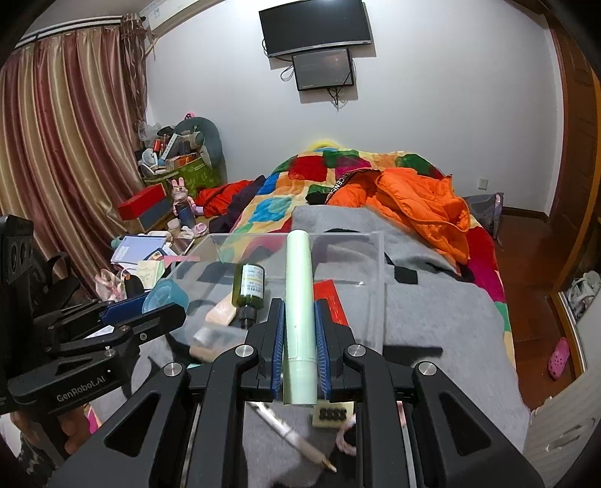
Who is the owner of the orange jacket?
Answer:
The photo cannot tell.
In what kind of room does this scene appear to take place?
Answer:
A bedroom.
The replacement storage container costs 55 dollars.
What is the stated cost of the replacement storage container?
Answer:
The stated cost is 55 dollars.
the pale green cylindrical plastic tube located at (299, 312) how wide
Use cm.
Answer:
approx. 1.4 centimetres
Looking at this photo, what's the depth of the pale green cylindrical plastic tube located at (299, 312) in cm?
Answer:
approx. 11.0 centimetres
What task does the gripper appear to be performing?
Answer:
Handling a pale green tube.
